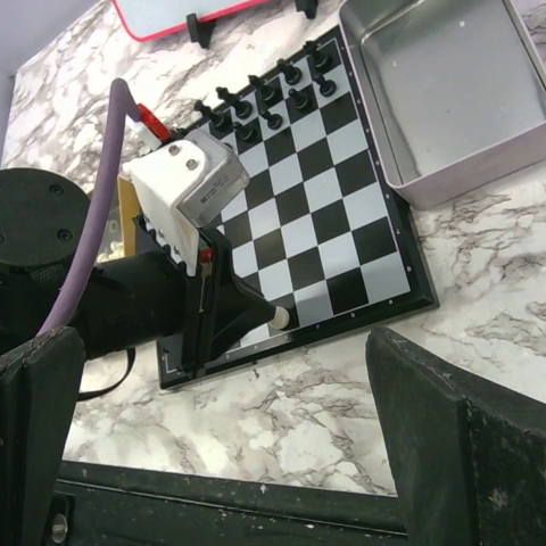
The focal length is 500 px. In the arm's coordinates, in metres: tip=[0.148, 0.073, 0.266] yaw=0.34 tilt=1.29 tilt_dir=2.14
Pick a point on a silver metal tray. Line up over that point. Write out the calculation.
Silver metal tray: at (462, 107)
Going straight down, the gripper lands at: (462, 397)
Error right in the picture ≈ 0.036 m
Error up in the picture ≈ 0.216 m
Picture right, in the arm's axes = (cos(yaw), sin(yaw)) = (cos(0.34), sin(0.34)) = (0.943, 0.333)
Picture up, in the arm's axes = (-sin(yaw), cos(yaw)) = (-0.333, 0.943)
Move = error right × picture right + error up × picture up = 0.036 × (0.943, 0.333) + 0.216 × (-0.333, 0.943) = (-0.038, 0.216) m
New position = tip + move = (0.148, 0.073) + (-0.038, 0.216) = (0.110, 0.289) m
Length of the move = √((-0.038)² + 0.216²) = 0.219 m
Already lined up (within 0.02 m)? 0.219 ≥ 0.02, so no
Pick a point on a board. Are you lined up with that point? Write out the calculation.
Board: at (315, 224)
Going straight down, the gripper lands at: (462, 397)
Error right in the picture ≈ -0.092 m
Error up in the picture ≈ 0.149 m
Picture right, in the arm's axes = (cos(yaw), sin(yaw)) = (cos(0.34), sin(0.34)) = (0.943, 0.333)
Picture up, in the arm's axes = (-sin(yaw), cos(yaw)) = (-0.333, 0.943)
Move = error right × picture right + error up × picture up = -0.092 × (0.943, 0.333) + 0.149 × (-0.333, 0.943) = (-0.136, 0.110) m
New position = tip + move = (0.148, 0.073) + (-0.136, 0.110) = (0.012, 0.183) m
Length of the move = √((-0.136)² + 0.110²) = 0.175 m
Lined up (within 0.02 m)? 0.175 ≥ 0.02, so no
